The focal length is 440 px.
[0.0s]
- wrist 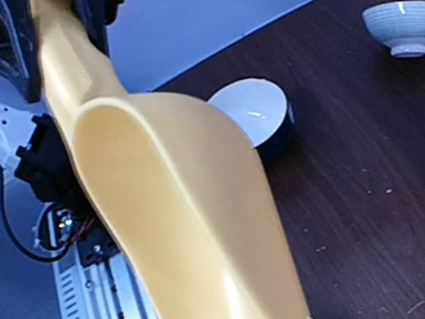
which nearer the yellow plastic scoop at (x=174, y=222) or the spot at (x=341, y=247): The yellow plastic scoop at (x=174, y=222)
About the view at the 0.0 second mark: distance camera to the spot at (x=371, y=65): 54.9 centimetres
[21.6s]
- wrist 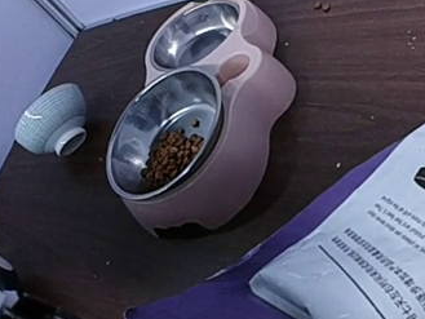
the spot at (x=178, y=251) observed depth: 39.8 centimetres
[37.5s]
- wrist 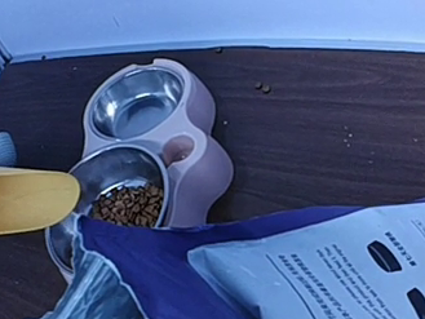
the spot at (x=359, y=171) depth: 41.6 centimetres
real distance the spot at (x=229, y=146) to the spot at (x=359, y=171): 14.6 centimetres
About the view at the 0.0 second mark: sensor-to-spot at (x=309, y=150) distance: 51.2 centimetres
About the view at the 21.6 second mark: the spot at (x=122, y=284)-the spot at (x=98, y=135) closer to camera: The spot at (x=122, y=284)
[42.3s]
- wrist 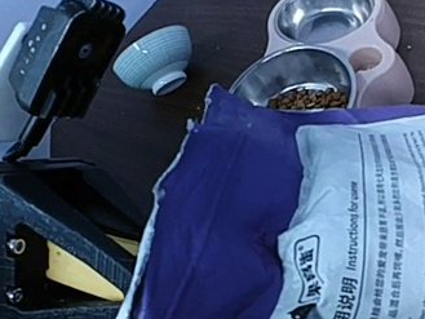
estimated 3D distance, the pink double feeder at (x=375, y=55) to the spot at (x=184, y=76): 25.3 centimetres
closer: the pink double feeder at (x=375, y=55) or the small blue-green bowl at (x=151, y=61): The pink double feeder
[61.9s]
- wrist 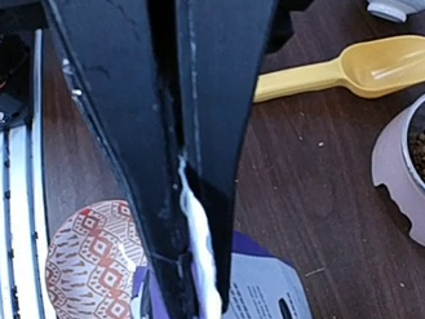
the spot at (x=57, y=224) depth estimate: 41.9 centimetres
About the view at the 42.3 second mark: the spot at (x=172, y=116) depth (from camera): 56.3 centimetres
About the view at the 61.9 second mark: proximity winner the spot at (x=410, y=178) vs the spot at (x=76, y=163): The spot at (x=410, y=178)
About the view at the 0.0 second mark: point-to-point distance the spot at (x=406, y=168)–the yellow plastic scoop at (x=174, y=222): 40.1 centimetres
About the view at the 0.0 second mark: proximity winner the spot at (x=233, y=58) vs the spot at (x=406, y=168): The spot at (x=406, y=168)
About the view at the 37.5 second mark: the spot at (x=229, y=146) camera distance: 48.4 centimetres
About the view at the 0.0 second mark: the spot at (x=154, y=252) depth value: 12.4 centimetres
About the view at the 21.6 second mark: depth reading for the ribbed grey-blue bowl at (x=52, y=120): 52.9 centimetres
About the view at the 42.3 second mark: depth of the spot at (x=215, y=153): 15.2 centimetres
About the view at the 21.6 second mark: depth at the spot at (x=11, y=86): 77.0 centimetres
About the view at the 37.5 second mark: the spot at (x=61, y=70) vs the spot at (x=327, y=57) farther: The spot at (x=61, y=70)
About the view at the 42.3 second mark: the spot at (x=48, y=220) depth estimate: 14.9 centimetres
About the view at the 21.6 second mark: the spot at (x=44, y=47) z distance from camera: 82.8 centimetres
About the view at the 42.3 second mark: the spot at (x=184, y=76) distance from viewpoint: 56.5 centimetres
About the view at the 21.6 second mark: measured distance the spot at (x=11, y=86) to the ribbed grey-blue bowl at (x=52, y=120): 31.5 centimetres
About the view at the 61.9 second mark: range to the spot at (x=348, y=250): 38.4 centimetres
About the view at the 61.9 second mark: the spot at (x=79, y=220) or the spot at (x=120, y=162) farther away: The spot at (x=79, y=220)
